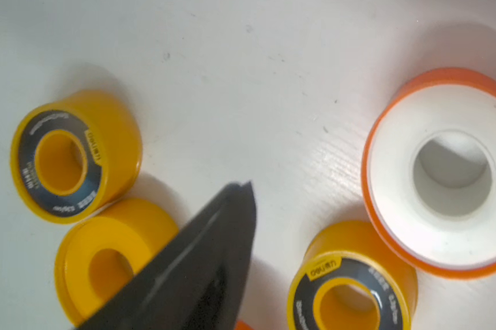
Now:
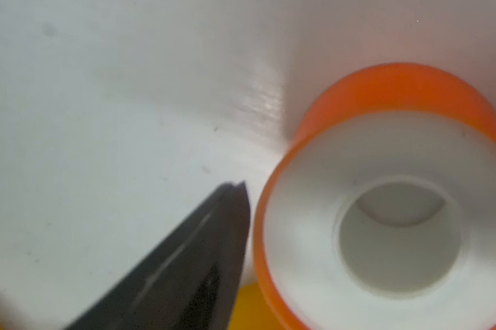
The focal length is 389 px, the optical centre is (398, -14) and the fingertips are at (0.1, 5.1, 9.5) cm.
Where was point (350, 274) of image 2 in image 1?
[419, 199]
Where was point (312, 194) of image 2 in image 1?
[398, 137]
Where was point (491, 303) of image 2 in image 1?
out of view
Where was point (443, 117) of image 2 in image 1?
[482, 92]
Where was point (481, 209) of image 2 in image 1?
out of view
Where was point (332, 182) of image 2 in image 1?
[411, 130]
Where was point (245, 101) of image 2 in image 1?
[356, 85]
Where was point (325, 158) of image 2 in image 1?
[406, 113]
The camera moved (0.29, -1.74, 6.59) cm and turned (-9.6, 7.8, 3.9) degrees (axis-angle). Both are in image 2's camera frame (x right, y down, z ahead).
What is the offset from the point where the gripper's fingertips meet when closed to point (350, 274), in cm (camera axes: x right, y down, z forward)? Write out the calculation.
In image 1: (419, 199)
Lens distortion: small
Corrected for the turn = (419, 199) rotated by (9.6, -7.8, -3.9) degrees = (378, 121)
Disparity in y = 121 - 274 = -153 px
Pixels from centre = 121 - (-14) = 135 px
Depth = (focal length * move down - pixels from centre * move ahead) / disparity = (389 * (-1.74) - 135 * 6.59) / (-153) = (-676.86 - 889.65) / (-153) = -1566.51 / (-153) = 10.2 cm
Right of the camera: about -1.3 cm
Down from the camera: about 7.0 cm
Offset = (right, down, depth) - fingertips = (-1.3, 7.0, 10.2) - (0.1, 5.1, 9.5) = (-1.4, 1.9, 0.7) cm
Is that point where the fingertips would close? no
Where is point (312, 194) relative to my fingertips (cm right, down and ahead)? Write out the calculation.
In image 1: (398, 137)
Lens distortion: small
Corrected for the turn = (398, 137) rotated by (9.6, -7.8, -3.9) degrees = (354, 68)
Disparity in y = 68 - 194 = -126 px
Pixels from centre = 68 - (-14) = 82 px
Depth = (focal length * move down - pixels from centre * move ahead) / disparity = (389 * (-1.74) - 82 * 6.59) / (-126) = (-676.86 - 540.38) / (-126) = -1217.24 / (-126) = 9.7 cm
Right of the camera: about -2.1 cm
Down from the camera: about 4.8 cm
Offset = (right, down, depth) - fingertips = (-2.1, 4.8, 9.7) - (0.1, 5.1, 9.5) = (-2.2, -0.3, 0.2) cm
Is that point where the fingertips would close? maybe
